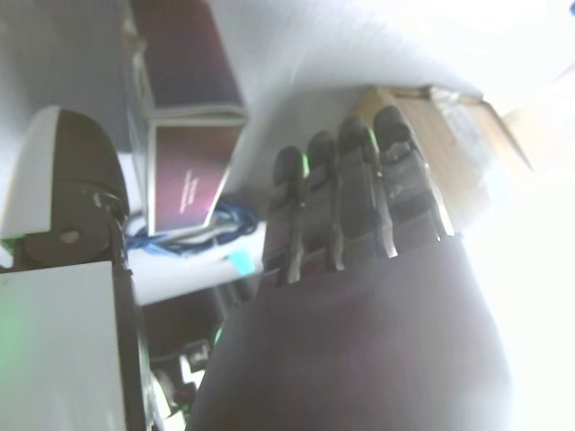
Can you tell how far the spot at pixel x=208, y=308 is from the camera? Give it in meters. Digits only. 0.860
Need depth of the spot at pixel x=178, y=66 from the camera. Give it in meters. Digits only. 0.108
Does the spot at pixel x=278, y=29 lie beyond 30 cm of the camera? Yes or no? No
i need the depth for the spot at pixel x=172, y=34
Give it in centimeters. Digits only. 11.2
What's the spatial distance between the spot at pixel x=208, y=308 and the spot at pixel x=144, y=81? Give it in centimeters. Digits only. 84.3
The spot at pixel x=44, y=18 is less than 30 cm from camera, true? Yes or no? Yes
